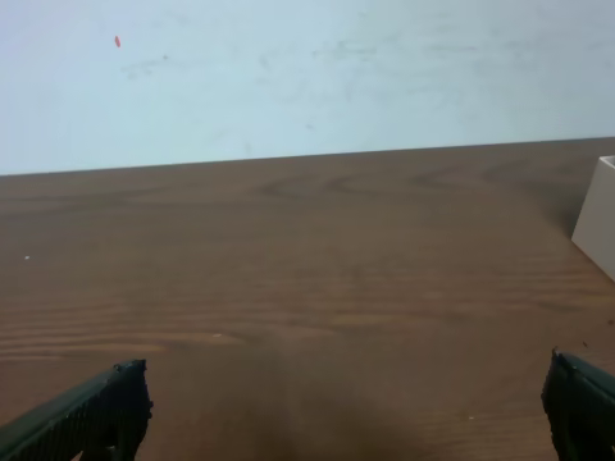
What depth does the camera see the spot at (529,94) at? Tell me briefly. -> From where the picture was taken, the spot at (529,94) is about 57.1 cm away.
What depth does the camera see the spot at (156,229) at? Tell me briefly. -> From where the picture was taken, the spot at (156,229) is about 47.0 cm away.
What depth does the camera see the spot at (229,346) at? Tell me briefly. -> From where the picture was taken, the spot at (229,346) is about 31.9 cm away.
